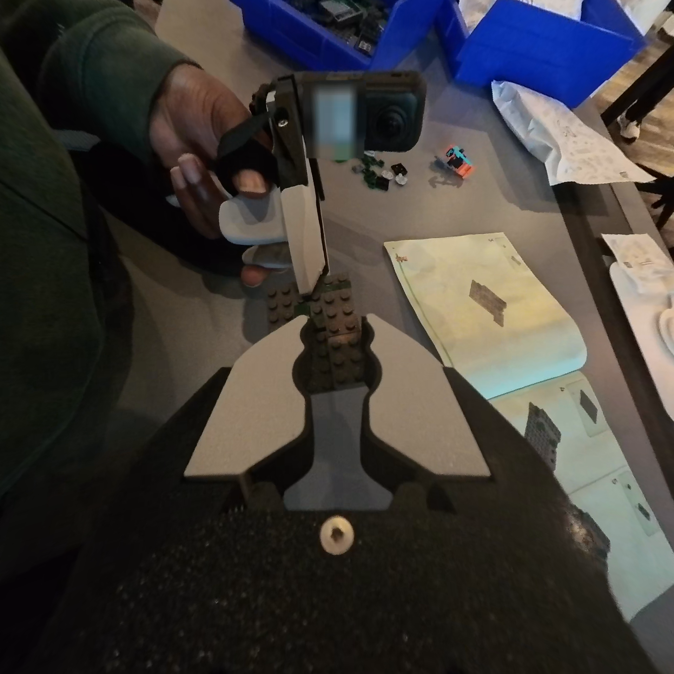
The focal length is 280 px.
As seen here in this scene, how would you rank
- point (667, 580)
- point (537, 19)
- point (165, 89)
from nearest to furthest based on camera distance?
point (165, 89)
point (667, 580)
point (537, 19)

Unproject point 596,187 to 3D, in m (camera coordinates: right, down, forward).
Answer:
(0.425, -0.245, 0.463)

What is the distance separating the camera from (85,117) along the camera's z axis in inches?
7.89

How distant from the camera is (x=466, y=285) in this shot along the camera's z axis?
313 mm

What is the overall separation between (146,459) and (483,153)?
53.3cm

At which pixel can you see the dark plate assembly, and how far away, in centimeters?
[334, 335], 14.1 centimeters

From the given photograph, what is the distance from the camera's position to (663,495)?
28.9 centimetres

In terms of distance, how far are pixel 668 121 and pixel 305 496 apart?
4183 mm

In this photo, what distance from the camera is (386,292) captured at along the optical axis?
29.4 centimetres

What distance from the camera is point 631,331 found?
1.191 ft

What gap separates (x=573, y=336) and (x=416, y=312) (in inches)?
6.93

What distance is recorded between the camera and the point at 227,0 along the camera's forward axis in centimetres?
39.6

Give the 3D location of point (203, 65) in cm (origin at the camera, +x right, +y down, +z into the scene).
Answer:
(-16.2, -32.8, 34.2)

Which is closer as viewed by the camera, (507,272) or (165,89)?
(165,89)

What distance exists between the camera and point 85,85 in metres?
0.184

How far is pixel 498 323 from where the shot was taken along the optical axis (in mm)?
292

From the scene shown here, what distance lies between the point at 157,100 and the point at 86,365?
0.176 metres

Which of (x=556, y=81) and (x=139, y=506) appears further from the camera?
(x=556, y=81)
